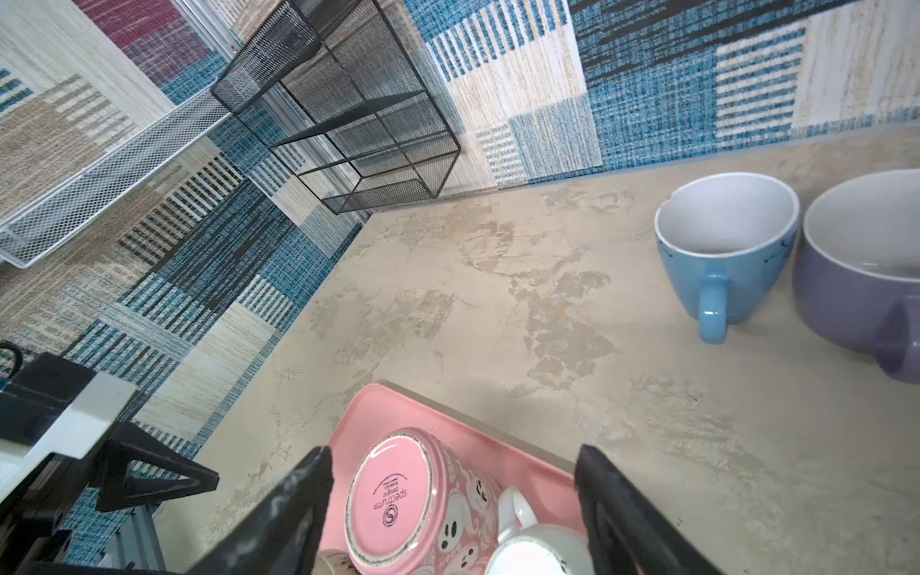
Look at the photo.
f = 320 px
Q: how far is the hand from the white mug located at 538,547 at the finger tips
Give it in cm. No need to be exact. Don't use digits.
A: Twelve centimetres.
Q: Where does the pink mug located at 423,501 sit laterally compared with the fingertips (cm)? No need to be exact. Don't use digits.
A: Left two centimetres.
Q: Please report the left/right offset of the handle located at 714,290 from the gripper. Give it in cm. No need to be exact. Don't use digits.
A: Right eighteen centimetres.
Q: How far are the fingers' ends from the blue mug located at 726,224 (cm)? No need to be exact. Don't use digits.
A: Thirty centimetres.
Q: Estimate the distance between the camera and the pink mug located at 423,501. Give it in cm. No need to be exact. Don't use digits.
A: Twenty centimetres.
